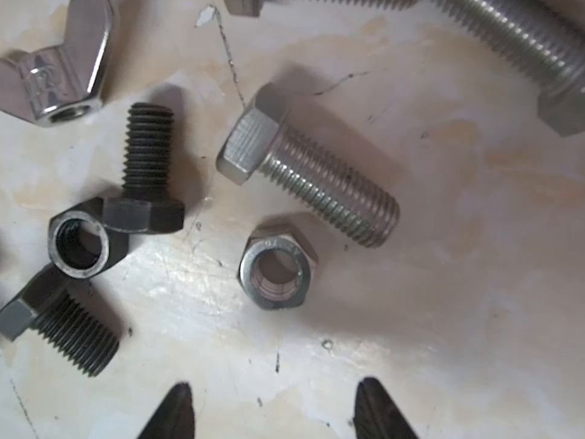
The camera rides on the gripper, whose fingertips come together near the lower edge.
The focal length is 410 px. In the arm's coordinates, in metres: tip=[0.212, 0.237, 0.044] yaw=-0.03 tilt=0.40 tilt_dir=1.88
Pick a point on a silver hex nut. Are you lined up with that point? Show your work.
Silver hex nut: pixel (274, 275)
Where the gripper would land: (296, 337)
Offset right in the image ≈ -0.007 m
Offset up in the image ≈ 0.020 m
Image right, in the arm's axes = (cos(yaw), sin(yaw)) = (cos(-0.03), sin(-0.03)) = (1.000, -0.030)
Image up, in the arm's axes = (-sin(yaw), cos(yaw)) = (0.030, 1.000)
Move = offset right × image right + offset up × image up = -0.007 × (1.000, -0.030) + 0.020 × (0.030, 1.000) = (-0.006, 0.020) m
Goal = tip + move = (0.212, 0.237) + (-0.006, 0.020) = (0.206, 0.257) m
Distance to move = √((-0.006)² + 0.020²) = 0.021 m
Lined up (within 0.02 m)? 0.021 ≥ 0.02, so no
